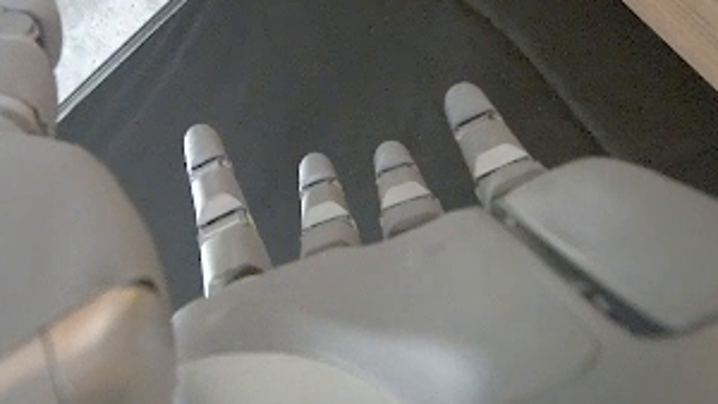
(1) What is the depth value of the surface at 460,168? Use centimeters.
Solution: 52.9 cm
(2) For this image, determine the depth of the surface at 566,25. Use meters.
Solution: 0.539 m
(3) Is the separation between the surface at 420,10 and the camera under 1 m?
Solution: Yes
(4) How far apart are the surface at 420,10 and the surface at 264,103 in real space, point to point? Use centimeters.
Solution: 22.1 cm
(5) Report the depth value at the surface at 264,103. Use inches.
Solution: 27.0 in
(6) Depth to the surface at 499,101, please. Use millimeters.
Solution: 537 mm
